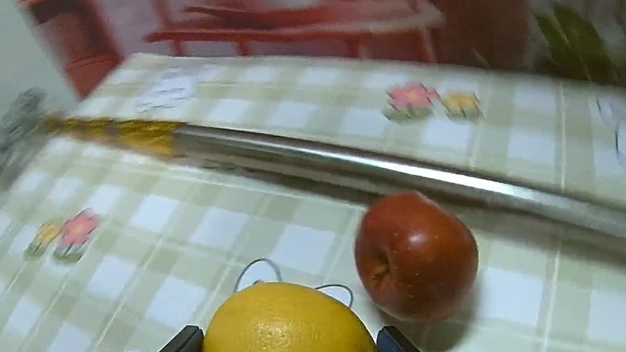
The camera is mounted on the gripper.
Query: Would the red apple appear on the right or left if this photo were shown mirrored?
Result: Left
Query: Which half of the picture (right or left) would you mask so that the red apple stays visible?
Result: Left
